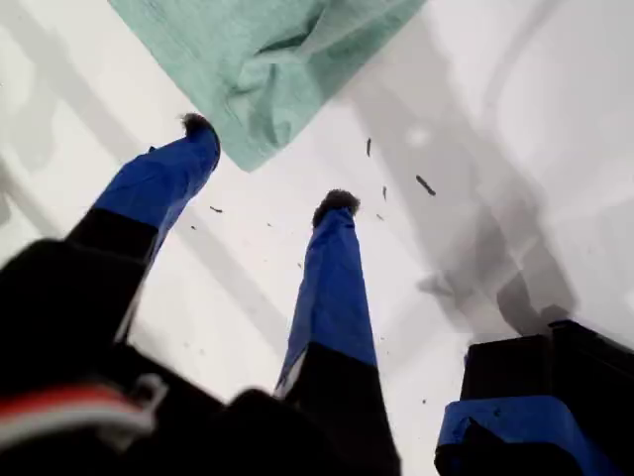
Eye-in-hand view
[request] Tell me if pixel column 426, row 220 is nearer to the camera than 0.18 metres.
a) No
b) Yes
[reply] a) No
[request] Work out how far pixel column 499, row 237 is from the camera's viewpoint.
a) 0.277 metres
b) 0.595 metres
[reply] a) 0.277 metres
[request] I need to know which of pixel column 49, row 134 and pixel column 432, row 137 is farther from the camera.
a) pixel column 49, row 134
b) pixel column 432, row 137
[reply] a) pixel column 49, row 134
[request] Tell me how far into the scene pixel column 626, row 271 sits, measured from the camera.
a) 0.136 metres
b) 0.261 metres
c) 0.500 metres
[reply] b) 0.261 metres
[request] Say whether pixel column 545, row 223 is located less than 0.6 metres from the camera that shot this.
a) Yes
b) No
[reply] a) Yes
